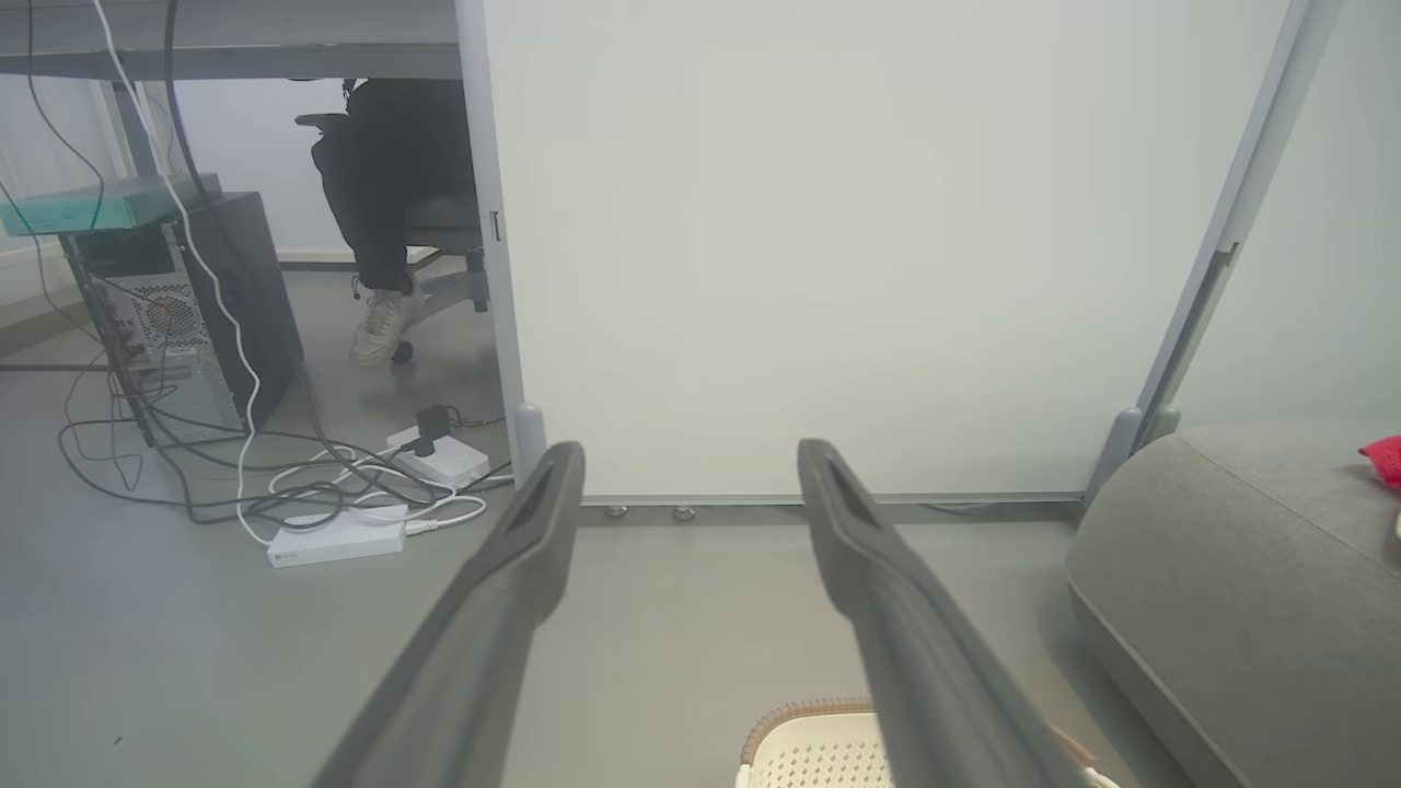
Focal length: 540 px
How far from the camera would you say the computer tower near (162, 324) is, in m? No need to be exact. 0.97 meters
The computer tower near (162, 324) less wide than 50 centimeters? yes
